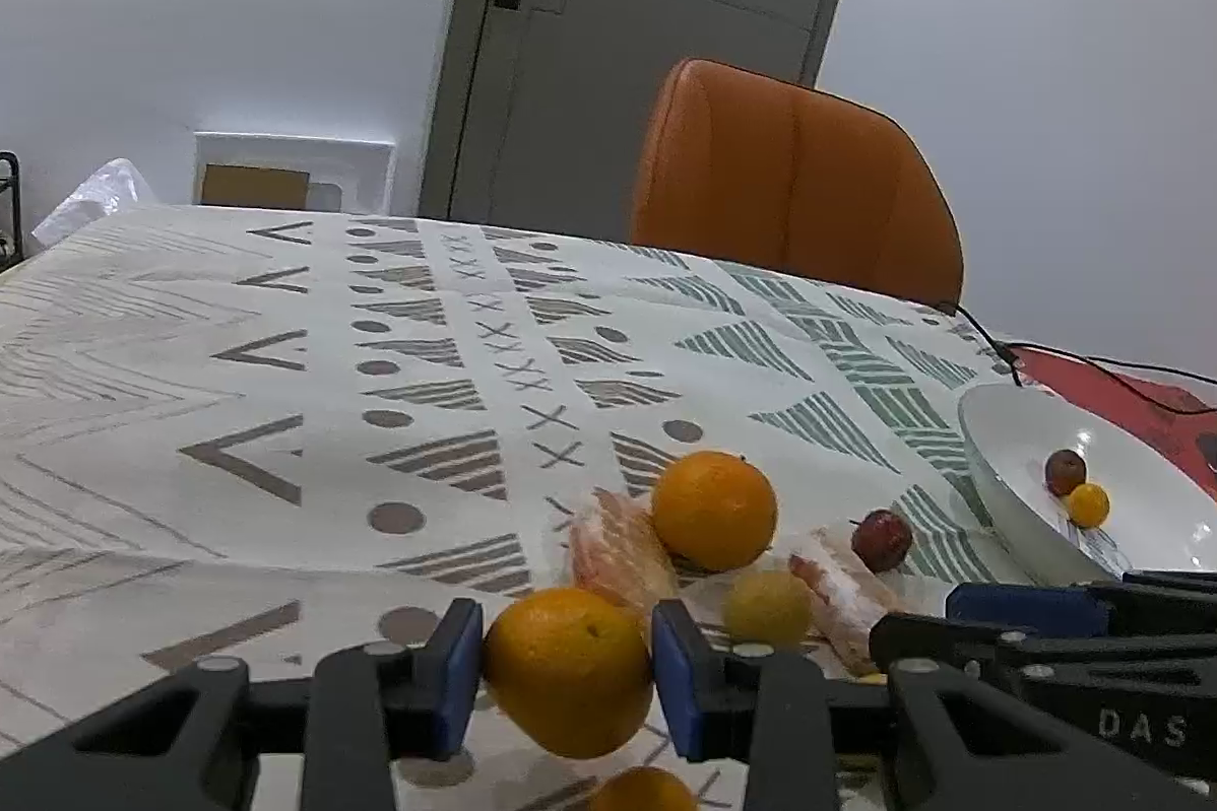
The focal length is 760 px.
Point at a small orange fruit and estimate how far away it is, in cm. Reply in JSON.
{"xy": [711, 498], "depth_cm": 23.6}
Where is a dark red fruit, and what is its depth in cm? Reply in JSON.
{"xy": [881, 540], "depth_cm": 26.0}
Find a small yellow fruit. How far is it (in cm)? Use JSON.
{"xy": [768, 604], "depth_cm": 21.4}
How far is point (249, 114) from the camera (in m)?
1.429
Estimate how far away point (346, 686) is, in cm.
8.9
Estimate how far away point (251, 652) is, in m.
0.178
